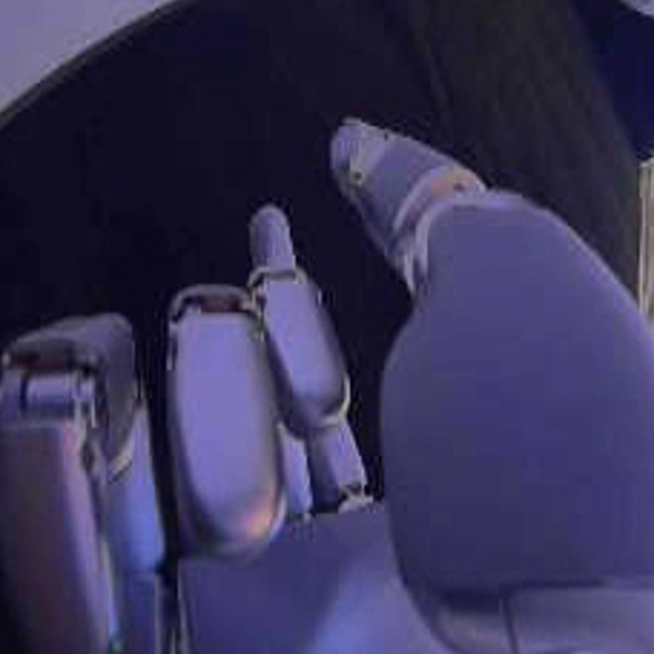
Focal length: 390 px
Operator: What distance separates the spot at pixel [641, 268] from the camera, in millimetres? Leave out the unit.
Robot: 1988
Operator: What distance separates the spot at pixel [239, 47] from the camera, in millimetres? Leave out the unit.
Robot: 287
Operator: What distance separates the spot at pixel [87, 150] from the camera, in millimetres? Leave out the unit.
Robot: 222
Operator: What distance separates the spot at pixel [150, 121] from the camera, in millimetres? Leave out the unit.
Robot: 246
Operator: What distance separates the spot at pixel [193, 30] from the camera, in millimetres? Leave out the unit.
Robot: 258
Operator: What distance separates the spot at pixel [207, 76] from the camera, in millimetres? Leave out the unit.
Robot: 271
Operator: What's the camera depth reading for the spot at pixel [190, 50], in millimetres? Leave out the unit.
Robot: 259
